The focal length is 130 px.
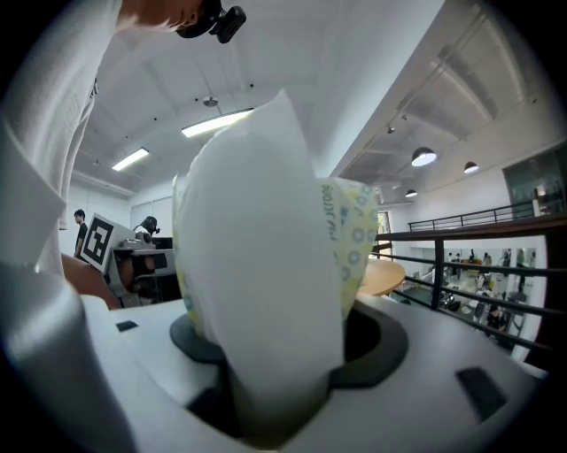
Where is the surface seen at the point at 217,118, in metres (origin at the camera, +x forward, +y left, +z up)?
(1.403, 0.905, 1.442)

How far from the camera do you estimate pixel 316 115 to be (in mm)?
2221

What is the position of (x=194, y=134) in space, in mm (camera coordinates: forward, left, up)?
(1552, 1357, 1369)

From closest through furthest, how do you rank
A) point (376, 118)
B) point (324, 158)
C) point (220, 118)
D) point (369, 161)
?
point (376, 118) < point (220, 118) < point (324, 158) < point (369, 161)

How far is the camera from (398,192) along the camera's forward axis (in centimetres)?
467.0

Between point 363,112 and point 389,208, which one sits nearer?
point 363,112

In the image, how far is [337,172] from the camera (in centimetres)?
211.5

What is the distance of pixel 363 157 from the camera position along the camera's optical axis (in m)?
3.548

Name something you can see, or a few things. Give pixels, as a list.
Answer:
- packet (258, 264)

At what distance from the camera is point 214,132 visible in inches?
91.16

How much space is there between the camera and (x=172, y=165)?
8.627 ft

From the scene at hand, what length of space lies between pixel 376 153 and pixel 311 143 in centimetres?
238.3

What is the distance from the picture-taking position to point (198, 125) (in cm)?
142.4

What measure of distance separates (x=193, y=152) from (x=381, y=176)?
641.8cm

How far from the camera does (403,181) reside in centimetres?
456.1

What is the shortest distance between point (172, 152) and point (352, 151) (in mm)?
3868

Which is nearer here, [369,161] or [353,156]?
[353,156]

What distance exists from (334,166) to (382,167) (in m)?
3.724
